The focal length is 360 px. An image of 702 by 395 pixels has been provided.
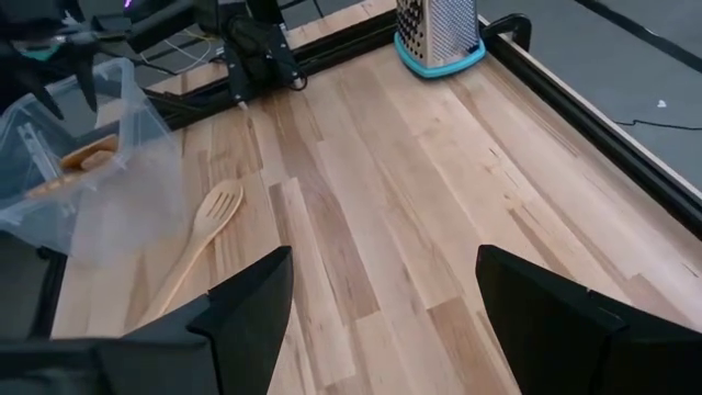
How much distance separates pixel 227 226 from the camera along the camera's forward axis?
492 millimetres

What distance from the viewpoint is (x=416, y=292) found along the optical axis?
0.382m

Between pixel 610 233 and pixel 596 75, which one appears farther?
pixel 596 75

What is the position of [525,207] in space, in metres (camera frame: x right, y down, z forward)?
(0.195, 0.012, 0.411)

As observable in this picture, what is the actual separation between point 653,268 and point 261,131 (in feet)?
1.792

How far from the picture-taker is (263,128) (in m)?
0.597

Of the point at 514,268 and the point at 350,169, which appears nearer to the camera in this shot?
the point at 514,268

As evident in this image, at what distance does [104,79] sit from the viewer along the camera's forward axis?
1.757 ft

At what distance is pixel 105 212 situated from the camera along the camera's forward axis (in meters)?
0.430

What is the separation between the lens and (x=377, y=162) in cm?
49.9

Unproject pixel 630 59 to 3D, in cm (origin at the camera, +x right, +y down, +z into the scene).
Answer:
(135.1, -68.6, 174.2)

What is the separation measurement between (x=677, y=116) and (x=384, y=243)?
5.704 feet

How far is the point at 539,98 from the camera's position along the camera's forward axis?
0.504m

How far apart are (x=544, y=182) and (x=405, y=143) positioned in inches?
7.40

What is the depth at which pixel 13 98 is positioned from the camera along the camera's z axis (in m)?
0.525

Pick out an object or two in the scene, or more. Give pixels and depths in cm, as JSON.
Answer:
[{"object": "table", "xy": [378, 318], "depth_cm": 37.4}]

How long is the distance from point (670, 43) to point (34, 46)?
7.944ft
